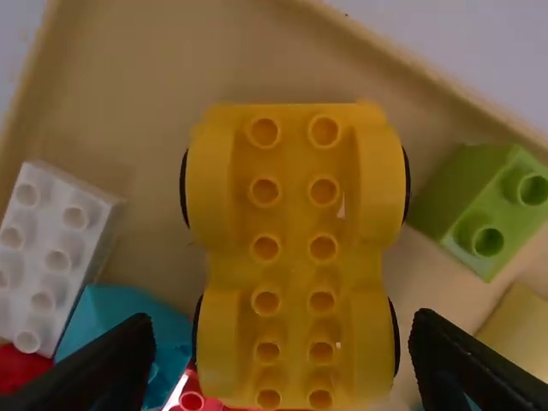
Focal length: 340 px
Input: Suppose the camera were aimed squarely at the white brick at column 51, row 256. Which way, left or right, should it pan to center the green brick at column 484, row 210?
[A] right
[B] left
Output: A
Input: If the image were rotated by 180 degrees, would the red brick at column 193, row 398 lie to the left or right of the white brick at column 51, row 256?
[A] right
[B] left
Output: B
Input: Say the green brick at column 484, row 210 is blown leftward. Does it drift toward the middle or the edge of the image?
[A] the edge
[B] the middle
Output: B
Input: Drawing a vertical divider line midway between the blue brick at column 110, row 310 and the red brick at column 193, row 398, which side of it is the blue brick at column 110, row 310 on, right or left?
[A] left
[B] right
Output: A
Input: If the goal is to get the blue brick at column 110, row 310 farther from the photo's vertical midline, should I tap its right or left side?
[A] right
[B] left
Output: A
